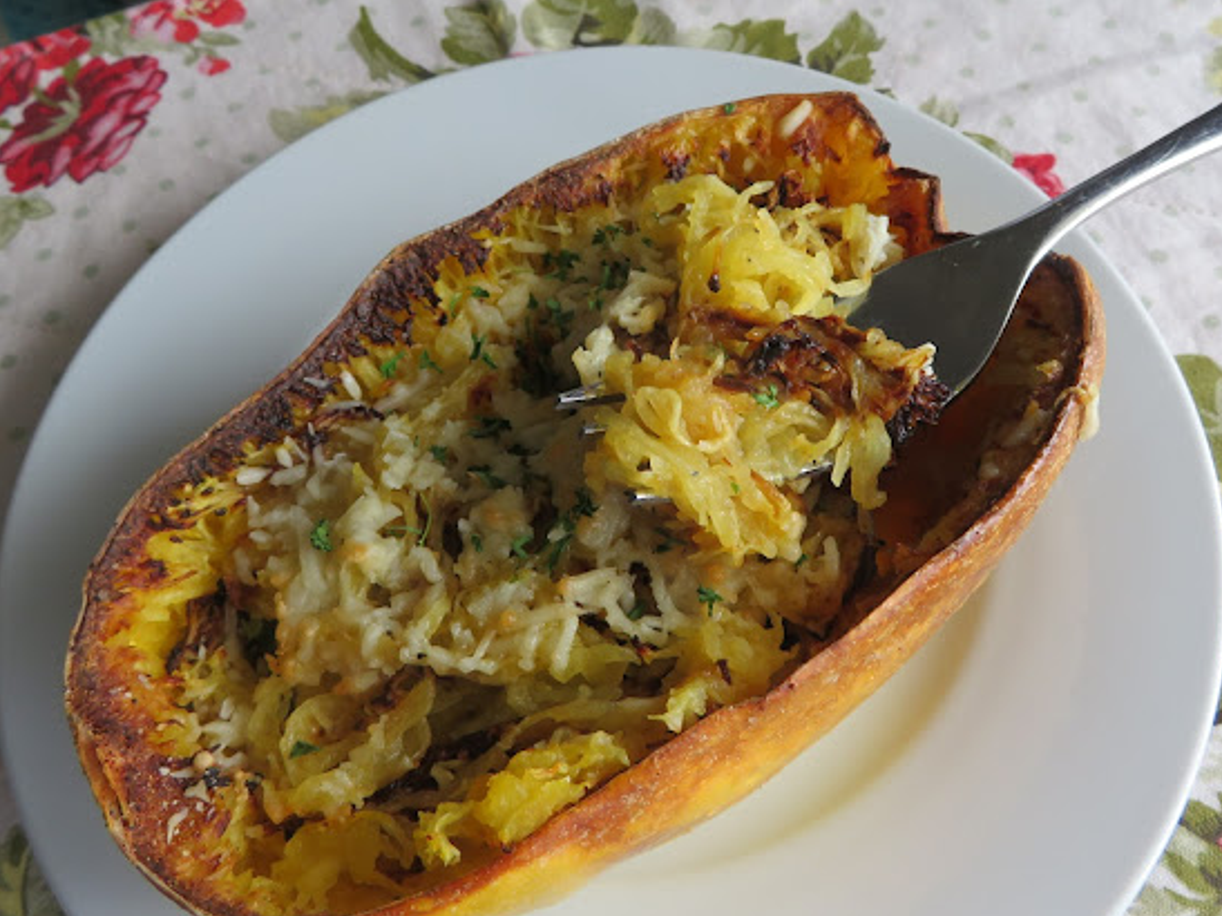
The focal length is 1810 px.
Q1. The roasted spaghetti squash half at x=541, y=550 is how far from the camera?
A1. 32.7cm

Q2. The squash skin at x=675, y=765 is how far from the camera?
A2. 29.9cm

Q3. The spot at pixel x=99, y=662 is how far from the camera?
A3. 31.8cm

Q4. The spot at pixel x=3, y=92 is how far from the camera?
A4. 45.8cm

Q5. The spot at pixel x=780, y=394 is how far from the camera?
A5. 32.4cm

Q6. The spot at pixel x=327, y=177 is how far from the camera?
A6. 41.3cm

